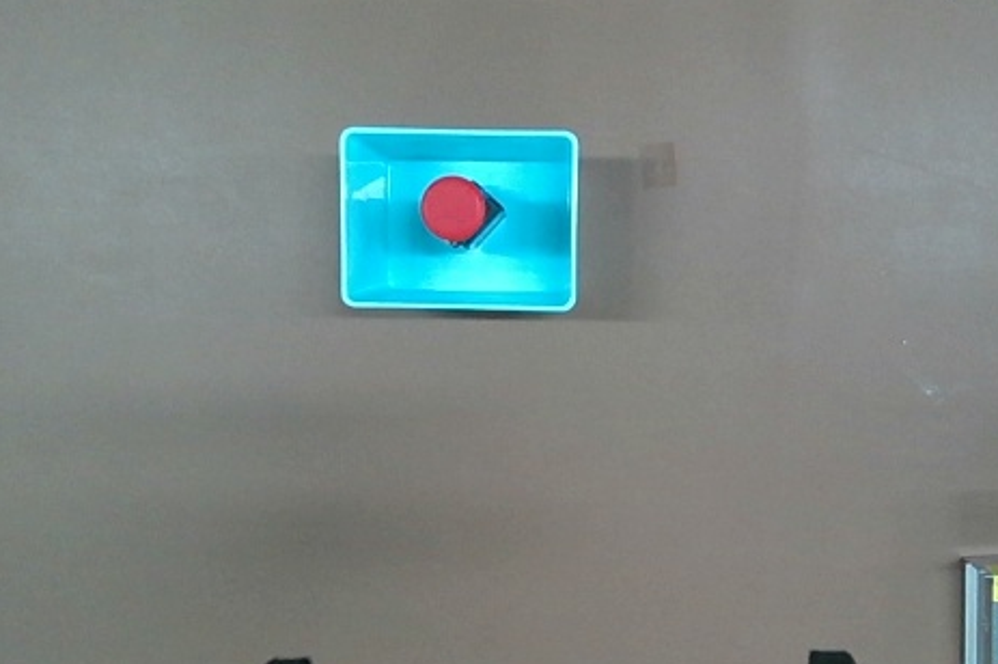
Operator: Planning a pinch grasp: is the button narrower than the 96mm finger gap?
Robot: Yes
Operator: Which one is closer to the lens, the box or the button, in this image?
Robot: button
